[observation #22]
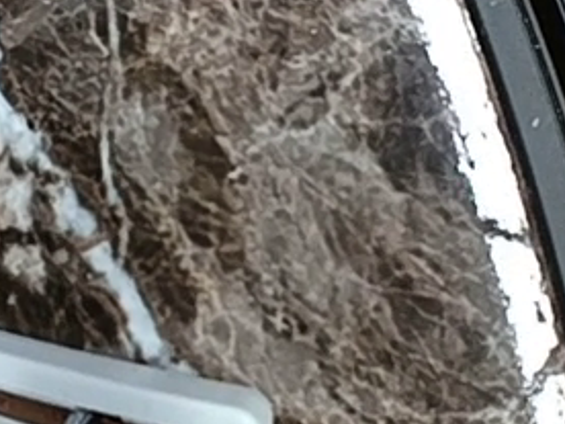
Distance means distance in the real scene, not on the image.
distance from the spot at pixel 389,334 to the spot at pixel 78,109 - 74 millimeters
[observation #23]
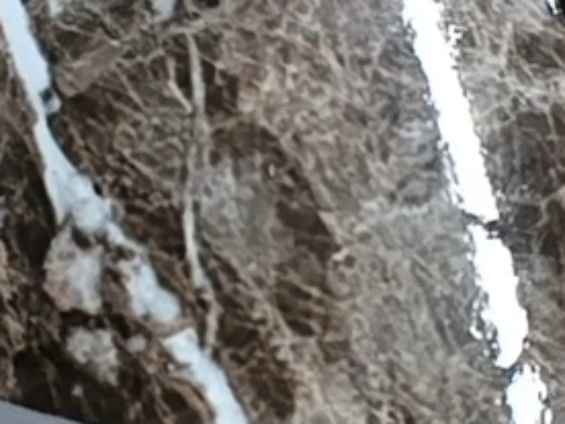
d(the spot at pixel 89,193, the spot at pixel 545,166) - 80 millimeters
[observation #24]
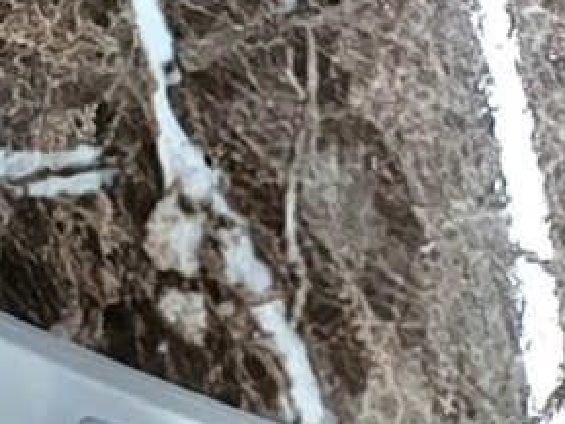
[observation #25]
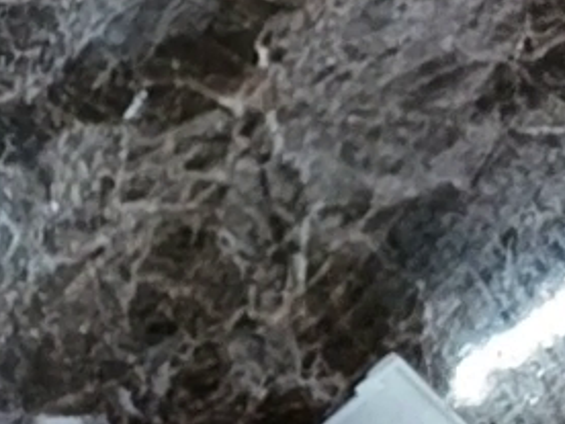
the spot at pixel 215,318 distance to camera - 92 millimeters
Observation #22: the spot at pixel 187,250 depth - 130 millimeters
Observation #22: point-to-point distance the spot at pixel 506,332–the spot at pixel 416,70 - 52 millimeters
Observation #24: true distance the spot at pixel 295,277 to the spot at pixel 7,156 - 61 millimeters
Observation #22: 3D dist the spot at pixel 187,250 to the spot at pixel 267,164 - 22 millimeters
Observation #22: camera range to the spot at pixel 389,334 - 127 millimeters
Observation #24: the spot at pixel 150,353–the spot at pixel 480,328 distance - 60 millimeters
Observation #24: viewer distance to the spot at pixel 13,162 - 130 millimeters
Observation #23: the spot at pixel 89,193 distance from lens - 118 millimeters
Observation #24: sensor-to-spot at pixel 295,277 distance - 125 millimeters
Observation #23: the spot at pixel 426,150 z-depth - 118 millimeters
